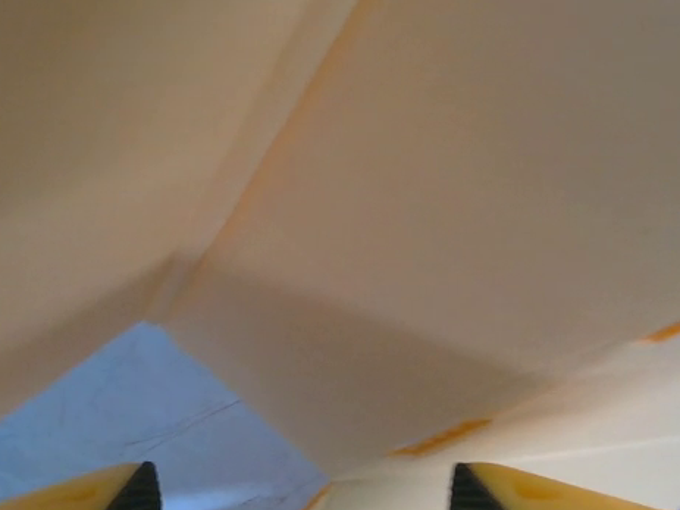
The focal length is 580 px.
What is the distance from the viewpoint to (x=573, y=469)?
0.498 ft

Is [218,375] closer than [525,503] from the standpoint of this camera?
No

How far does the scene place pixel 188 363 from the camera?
0.14 metres

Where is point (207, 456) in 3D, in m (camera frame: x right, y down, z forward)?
(-0.034, 0.051, 0.143)

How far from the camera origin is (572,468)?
0.496ft

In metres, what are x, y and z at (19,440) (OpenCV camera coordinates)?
(-0.075, 0.043, 0.127)

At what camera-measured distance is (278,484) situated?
0.15m

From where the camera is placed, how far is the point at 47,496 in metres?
0.07

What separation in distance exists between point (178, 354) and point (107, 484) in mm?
68

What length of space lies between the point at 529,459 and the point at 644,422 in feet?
0.11

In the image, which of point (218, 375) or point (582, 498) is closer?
point (582, 498)

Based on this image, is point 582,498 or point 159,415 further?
point 159,415

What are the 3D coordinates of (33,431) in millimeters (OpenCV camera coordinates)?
(-72, 41, 129)

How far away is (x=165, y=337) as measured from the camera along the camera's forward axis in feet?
0.47

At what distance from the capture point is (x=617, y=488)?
0.550ft

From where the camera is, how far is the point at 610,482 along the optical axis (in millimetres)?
164

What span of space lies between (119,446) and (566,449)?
0.363ft

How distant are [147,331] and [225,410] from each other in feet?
0.09

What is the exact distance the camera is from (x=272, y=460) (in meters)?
0.15
